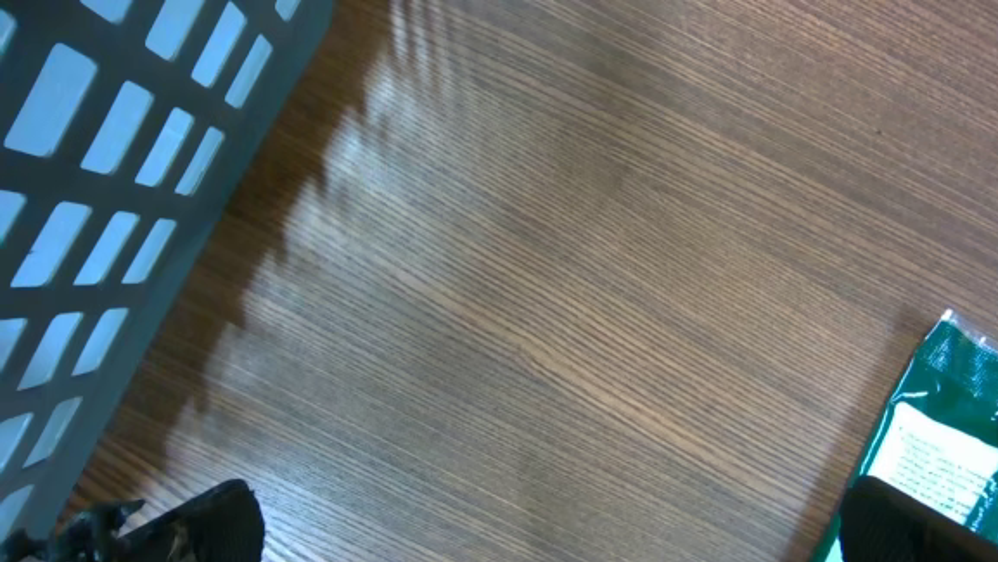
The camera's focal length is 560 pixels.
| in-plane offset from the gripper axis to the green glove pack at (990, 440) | 19.5 cm to the right, 8.8 cm down. |
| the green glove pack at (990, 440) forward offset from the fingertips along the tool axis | 12.8 cm. |
